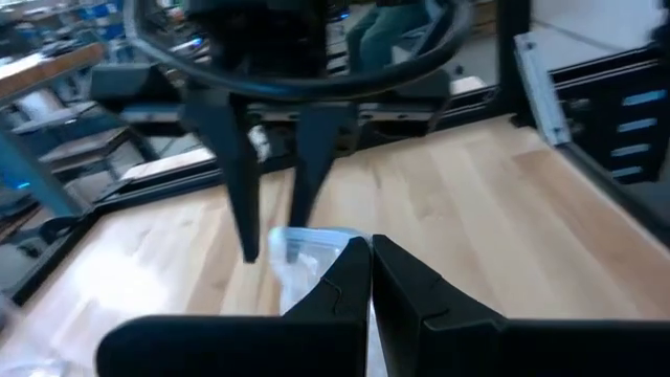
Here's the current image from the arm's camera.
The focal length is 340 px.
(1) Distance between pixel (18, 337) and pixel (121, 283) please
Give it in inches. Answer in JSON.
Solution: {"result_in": 4.8}
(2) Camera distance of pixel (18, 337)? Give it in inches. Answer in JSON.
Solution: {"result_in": 16.1}
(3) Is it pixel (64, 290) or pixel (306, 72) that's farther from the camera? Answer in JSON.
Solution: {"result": "pixel (64, 290)"}
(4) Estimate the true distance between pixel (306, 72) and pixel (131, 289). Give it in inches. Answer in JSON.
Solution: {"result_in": 15.7}
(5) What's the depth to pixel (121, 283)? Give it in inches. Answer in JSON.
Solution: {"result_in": 17.5}
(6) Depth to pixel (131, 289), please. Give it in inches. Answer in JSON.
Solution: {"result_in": 16.9}
